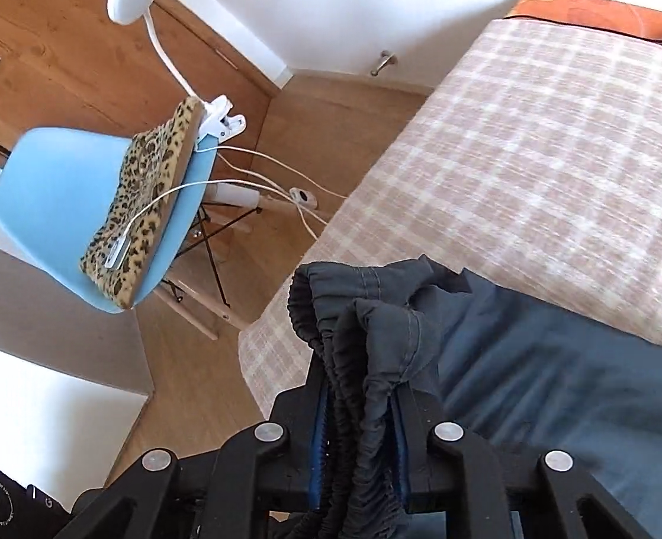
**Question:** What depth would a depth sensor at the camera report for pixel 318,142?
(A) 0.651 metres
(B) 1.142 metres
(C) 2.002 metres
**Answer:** (B)

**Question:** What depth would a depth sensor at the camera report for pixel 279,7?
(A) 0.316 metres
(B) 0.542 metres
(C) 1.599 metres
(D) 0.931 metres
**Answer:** (D)

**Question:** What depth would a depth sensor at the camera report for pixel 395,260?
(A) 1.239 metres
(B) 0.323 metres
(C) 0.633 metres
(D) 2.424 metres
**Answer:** (B)

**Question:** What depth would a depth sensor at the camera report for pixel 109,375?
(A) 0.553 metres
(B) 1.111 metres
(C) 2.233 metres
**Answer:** (B)

